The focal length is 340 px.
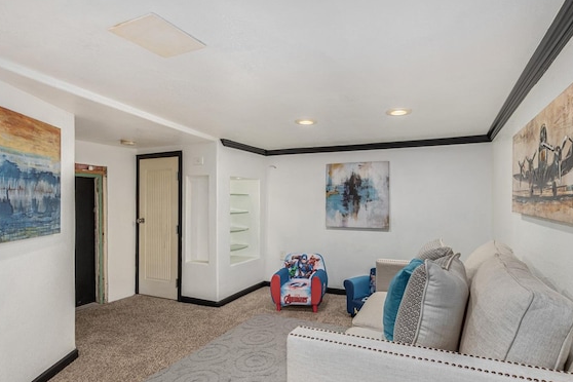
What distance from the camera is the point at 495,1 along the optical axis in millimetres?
1367

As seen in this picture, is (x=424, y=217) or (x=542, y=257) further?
(x=424, y=217)

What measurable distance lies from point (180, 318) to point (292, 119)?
262 centimetres

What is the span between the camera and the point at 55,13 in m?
1.52

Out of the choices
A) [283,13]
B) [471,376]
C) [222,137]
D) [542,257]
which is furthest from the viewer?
[222,137]

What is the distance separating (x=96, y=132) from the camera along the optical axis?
3.83 m

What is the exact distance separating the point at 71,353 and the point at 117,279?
194 centimetres

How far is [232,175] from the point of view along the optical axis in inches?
187

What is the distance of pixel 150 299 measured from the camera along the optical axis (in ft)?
15.6

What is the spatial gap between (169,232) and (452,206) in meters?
3.87

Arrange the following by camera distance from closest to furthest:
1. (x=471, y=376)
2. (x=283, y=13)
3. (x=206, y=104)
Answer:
(x=471, y=376)
(x=283, y=13)
(x=206, y=104)

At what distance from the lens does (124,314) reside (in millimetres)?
4109

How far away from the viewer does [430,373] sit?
1.19 metres

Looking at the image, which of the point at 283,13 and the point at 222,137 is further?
the point at 222,137

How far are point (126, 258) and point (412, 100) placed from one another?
4366mm

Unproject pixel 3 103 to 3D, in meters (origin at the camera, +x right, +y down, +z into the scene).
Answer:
(-1.83, -0.57, 2.26)

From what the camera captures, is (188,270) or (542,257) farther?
(188,270)

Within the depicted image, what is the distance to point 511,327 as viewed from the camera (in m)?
1.19

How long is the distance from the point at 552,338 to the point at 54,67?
2819mm

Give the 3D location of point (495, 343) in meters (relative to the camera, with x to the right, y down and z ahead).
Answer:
(0.78, 0.57, 1.22)

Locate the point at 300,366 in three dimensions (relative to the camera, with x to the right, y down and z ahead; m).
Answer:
(0.06, 0.76, 1.45)

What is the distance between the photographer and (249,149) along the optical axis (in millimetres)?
4989

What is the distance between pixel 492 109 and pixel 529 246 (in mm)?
1359
